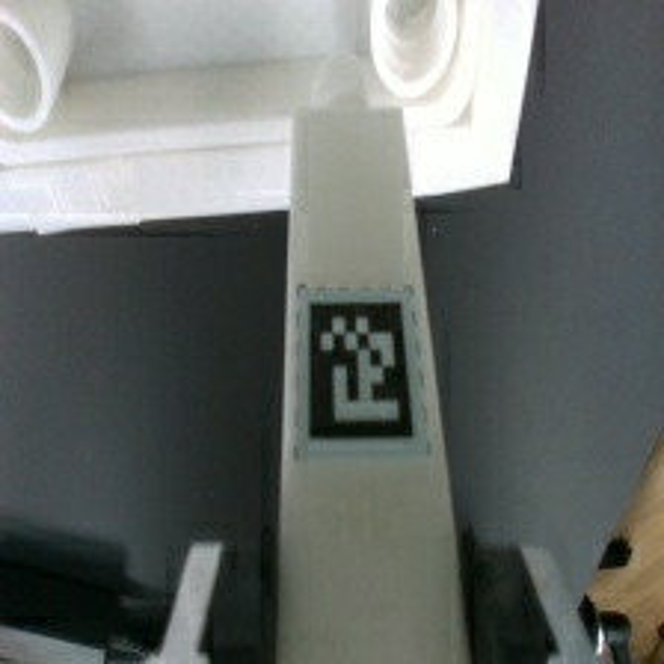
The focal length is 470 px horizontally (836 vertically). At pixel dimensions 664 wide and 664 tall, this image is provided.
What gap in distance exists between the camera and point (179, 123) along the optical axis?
20.3cm

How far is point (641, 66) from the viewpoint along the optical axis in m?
0.224

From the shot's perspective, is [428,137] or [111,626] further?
[111,626]

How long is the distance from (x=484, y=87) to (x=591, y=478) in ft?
0.867

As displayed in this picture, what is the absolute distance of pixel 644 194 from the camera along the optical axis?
25.6 cm

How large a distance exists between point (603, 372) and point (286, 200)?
0.772 feet

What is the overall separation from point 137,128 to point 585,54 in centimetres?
20.5

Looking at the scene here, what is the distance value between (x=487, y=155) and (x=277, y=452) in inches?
8.26

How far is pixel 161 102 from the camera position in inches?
8.23

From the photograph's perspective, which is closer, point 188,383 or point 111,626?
point 188,383

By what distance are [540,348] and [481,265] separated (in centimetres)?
6.5

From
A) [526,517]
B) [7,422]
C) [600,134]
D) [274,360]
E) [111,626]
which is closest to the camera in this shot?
[600,134]

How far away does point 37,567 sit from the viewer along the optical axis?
433 mm

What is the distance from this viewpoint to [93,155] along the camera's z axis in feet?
0.680

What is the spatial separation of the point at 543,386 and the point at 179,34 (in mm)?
263

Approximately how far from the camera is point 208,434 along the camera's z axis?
0.345m

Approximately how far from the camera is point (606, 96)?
0.230 metres

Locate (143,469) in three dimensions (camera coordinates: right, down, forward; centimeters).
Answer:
(-15.0, 6.3, 36.5)

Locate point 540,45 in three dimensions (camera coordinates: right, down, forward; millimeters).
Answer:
(95, -74, 219)

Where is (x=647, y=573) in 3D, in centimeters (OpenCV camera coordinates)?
(139.5, 62.3, 210.0)

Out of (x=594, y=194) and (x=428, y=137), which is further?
(x=594, y=194)

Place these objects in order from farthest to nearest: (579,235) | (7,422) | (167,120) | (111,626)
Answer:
(111,626), (7,422), (579,235), (167,120)

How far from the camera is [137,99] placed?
210 millimetres
